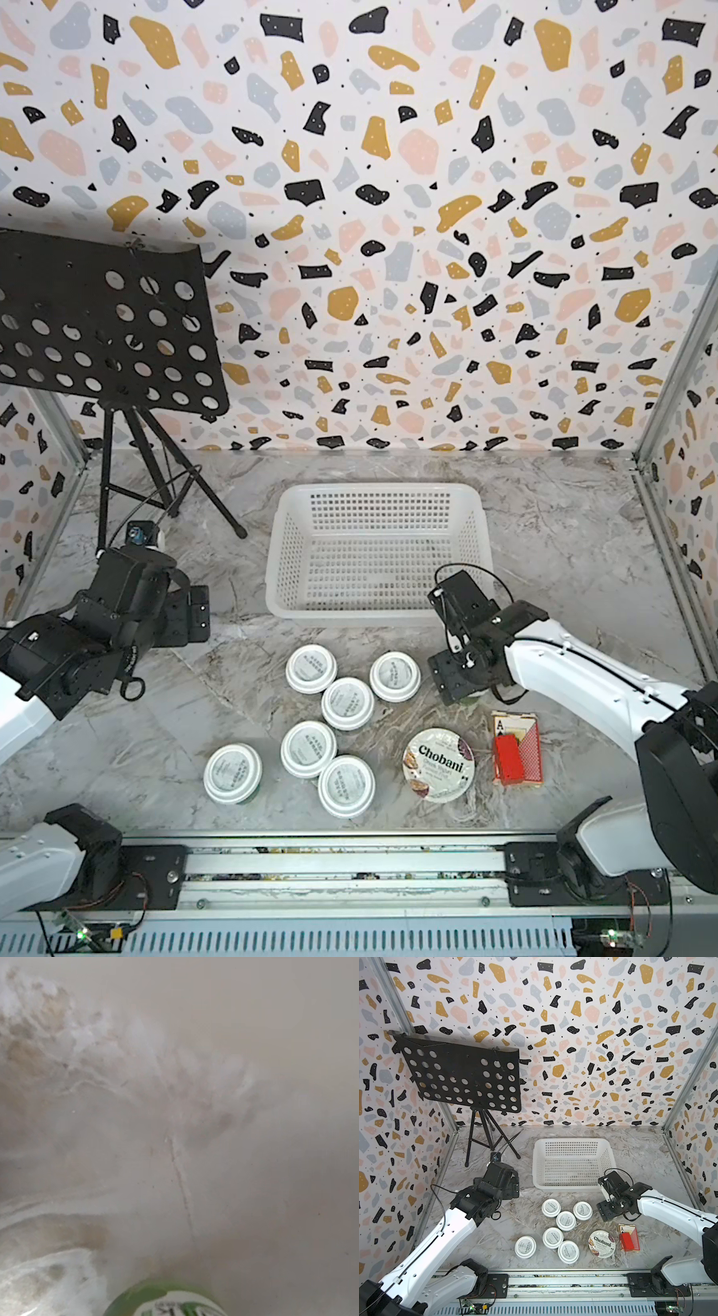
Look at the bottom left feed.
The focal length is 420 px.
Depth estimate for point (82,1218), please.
13.1 centimeters

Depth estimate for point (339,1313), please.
13.8 centimeters

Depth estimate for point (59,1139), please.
12.9 centimeters

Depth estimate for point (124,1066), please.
13.0 centimeters

